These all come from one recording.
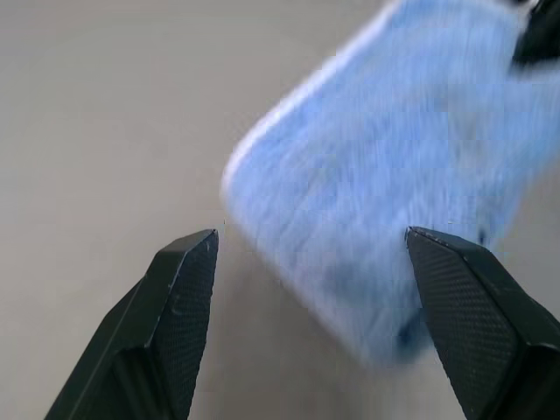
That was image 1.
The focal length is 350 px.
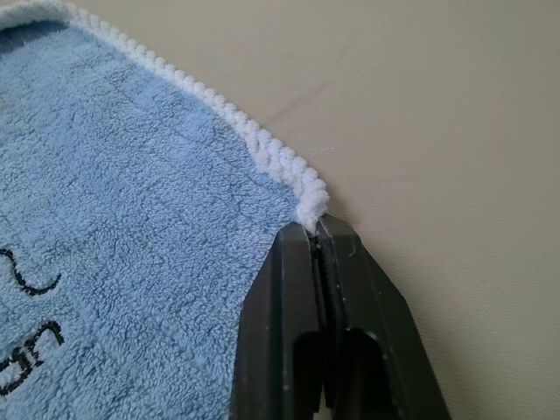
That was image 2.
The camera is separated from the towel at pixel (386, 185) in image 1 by 4.4 in.
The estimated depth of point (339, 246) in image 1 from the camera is 4.3 in.
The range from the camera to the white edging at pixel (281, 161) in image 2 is 4.2 in.
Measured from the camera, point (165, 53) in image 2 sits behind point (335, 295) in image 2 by 3.6 in.
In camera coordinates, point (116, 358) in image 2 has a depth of 3.3 in.
